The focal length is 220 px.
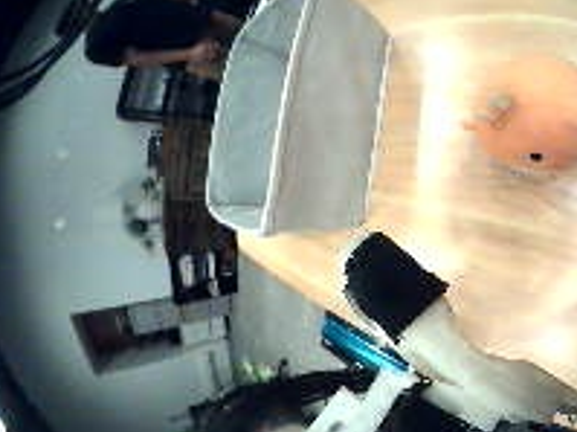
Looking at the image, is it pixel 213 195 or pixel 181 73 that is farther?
pixel 181 73

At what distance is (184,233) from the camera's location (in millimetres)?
2288

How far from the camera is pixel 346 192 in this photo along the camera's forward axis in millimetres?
278

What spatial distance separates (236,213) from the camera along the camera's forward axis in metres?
0.385

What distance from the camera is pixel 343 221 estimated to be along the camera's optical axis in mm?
287

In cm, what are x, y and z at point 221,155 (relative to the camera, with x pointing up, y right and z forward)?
(11.3, -12.6, 40.9)

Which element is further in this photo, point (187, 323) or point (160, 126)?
point (187, 323)

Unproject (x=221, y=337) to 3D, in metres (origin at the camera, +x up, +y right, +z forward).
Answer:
(-1.907, -1.168, 3.254)

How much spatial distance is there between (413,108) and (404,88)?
3.7 centimetres

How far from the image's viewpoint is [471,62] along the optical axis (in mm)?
174

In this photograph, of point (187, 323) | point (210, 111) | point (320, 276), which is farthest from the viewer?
point (187, 323)

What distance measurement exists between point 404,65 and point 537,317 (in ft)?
1.209

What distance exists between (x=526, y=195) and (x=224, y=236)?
2609mm

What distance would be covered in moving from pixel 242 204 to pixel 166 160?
2.026 meters

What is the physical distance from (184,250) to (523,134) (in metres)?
2.594

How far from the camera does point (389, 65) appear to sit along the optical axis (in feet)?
0.888

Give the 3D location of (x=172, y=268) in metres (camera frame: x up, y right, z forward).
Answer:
(-0.552, -1.348, 2.400)

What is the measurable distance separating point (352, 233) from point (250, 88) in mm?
336

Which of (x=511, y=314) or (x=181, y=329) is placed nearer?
(x=511, y=314)

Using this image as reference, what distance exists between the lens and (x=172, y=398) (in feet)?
9.027

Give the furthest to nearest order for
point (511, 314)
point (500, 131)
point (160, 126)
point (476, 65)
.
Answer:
point (160, 126) > point (476, 65) > point (511, 314) > point (500, 131)

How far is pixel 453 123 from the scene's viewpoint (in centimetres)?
20.2

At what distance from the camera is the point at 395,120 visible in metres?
0.268
